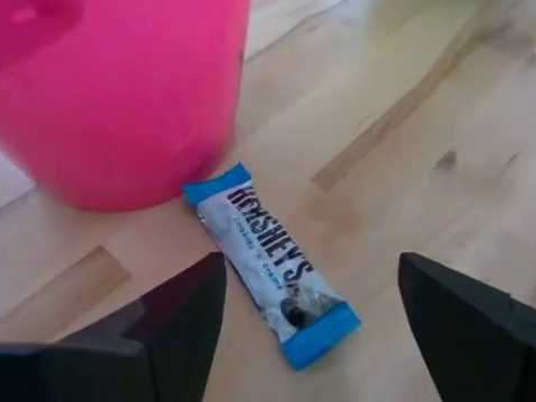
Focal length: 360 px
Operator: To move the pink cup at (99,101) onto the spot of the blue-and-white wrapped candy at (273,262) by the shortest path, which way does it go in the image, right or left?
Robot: right
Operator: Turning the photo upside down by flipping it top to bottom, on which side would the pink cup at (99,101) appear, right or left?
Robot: left
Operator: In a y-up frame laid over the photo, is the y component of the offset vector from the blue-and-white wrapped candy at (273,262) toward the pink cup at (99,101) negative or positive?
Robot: positive
